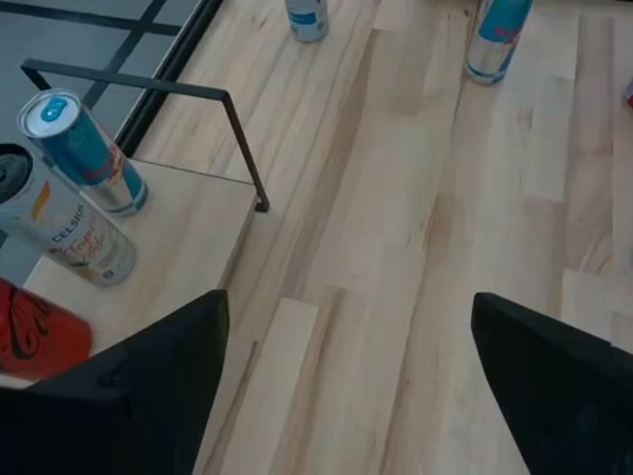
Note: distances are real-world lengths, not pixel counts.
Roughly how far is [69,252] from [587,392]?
38.4 cm

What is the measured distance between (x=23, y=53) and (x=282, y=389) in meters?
2.290

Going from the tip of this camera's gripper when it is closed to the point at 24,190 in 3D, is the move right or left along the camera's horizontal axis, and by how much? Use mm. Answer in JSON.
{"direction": "left", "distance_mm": 214}

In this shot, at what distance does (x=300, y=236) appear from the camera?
48.1 cm

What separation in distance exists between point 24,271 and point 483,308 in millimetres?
1728

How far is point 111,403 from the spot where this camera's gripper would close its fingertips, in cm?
6.7

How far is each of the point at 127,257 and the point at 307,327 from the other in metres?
0.191

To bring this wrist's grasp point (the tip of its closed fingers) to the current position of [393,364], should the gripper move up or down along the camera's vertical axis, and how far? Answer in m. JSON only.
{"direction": "down", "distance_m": 0.103}

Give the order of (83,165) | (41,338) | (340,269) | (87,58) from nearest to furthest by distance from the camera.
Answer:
(41,338) < (83,165) < (340,269) < (87,58)

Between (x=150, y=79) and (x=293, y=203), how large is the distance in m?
0.206

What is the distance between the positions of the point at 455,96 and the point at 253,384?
1.399 feet

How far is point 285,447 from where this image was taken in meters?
0.386

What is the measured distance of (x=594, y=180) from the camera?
1.562 ft

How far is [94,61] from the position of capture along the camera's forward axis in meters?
1.921

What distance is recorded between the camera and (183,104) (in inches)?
23.20

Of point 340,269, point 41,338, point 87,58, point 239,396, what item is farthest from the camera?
point 87,58

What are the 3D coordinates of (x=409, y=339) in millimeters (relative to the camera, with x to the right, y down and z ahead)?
(92, 101, 418)

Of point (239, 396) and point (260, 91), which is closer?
point (239, 396)

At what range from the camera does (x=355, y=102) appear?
1.842 feet

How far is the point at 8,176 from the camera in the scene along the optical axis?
0.985ft

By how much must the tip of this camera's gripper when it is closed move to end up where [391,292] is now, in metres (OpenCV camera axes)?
(0.066, 0.037, 0.332)

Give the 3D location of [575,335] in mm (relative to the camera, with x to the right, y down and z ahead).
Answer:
(49, 19, 80)

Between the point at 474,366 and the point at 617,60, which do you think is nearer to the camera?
the point at 474,366

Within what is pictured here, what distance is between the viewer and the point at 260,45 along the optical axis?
0.628m

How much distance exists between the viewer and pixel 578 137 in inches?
19.83

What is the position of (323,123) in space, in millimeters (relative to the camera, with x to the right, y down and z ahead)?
(10, -147, 550)

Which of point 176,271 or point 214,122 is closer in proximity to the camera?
point 176,271
